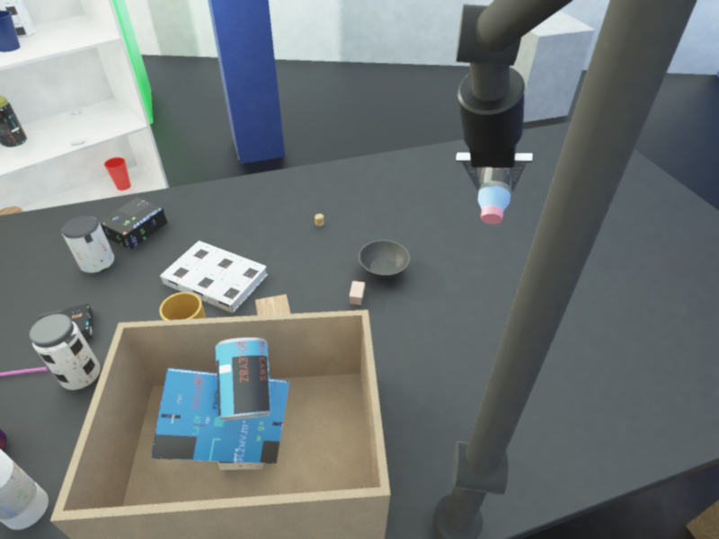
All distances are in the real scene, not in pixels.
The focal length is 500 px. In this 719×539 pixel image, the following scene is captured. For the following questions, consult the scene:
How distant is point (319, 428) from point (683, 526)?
3.819ft

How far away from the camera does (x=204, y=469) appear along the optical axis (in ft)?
2.616

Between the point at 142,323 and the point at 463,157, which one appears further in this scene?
the point at 142,323

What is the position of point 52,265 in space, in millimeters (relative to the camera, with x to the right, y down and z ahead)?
(-697, -9, 1133)

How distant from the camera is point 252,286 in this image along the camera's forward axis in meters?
1.081

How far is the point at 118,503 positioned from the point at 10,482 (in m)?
0.144

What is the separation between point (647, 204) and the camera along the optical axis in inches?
52.27

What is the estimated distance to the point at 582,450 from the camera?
831 millimetres

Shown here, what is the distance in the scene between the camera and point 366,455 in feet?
2.683

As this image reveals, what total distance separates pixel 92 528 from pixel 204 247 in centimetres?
65.1

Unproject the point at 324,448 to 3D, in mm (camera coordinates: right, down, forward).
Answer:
(-57, 296, 825)

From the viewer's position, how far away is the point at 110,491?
71.6cm

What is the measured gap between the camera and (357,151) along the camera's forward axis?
8.985 ft

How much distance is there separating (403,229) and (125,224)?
0.661 metres

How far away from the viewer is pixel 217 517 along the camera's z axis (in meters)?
0.615

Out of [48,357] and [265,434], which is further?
[48,357]
